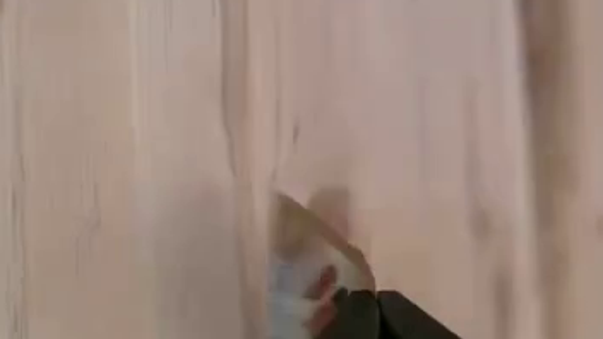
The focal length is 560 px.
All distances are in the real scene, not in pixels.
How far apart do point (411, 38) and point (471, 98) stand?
28 mm

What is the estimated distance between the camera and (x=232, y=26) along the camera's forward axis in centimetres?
19.9

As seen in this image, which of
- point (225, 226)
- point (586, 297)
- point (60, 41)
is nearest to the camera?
point (586, 297)

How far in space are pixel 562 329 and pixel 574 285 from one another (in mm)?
14

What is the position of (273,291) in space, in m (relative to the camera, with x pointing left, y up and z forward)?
(0.009, -0.041, 0.185)

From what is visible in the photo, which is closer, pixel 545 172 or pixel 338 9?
pixel 545 172

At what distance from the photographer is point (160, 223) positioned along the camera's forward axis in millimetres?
197

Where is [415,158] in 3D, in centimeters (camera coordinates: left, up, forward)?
(-3.7, 0.3, 18.0)

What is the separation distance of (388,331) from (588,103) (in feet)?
0.40

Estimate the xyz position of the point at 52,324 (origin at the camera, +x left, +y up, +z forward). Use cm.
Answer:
(8.9, -5.6, 20.1)

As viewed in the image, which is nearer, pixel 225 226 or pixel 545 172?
pixel 545 172

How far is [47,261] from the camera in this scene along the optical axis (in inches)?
8.03

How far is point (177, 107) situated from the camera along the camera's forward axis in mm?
200

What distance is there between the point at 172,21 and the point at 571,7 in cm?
13.3

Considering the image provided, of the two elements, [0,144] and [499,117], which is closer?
[499,117]

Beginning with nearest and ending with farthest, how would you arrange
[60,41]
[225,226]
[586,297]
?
[586,297]
[225,226]
[60,41]

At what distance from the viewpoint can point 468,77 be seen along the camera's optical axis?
18.0 centimetres

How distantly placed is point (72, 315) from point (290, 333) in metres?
0.08

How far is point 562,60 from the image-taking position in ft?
0.57

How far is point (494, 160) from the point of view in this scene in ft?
0.57

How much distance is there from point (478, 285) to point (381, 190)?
0.141ft

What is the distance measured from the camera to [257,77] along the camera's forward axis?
0.20 meters

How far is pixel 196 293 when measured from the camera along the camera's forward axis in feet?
0.63
